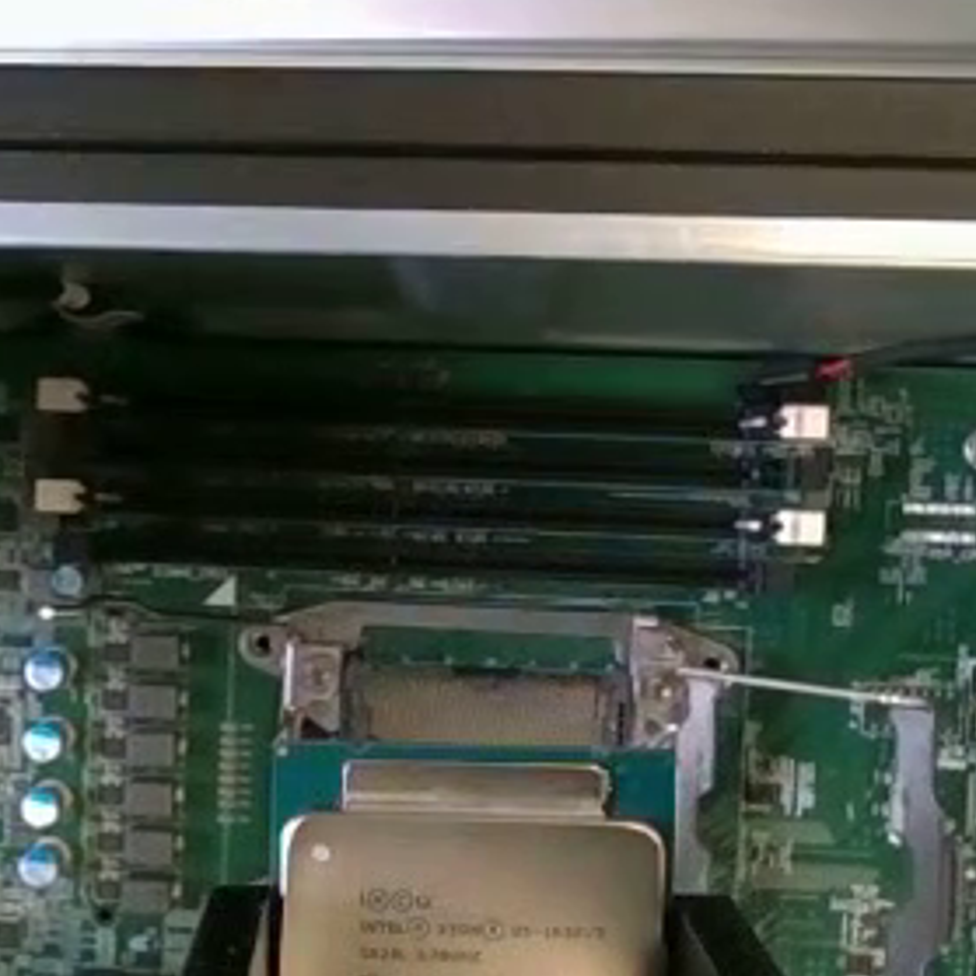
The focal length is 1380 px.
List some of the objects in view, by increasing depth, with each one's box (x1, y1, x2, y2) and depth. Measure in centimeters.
- metal CPU socket bracket: [241, 602, 742, 749]; 28.1 cm
- black RAM slot: [87, 479, 777, 539]; 29.0 cm
- black RAM slot: [91, 392, 738, 444]; 29.3 cm
- black RAM slot: [56, 427, 749, 476]; 29.3 cm
- black RAM slot: [91, 500, 770, 542]; 29.4 cm
- black RAM slot: [80, 518, 759, 588]; 29.5 cm

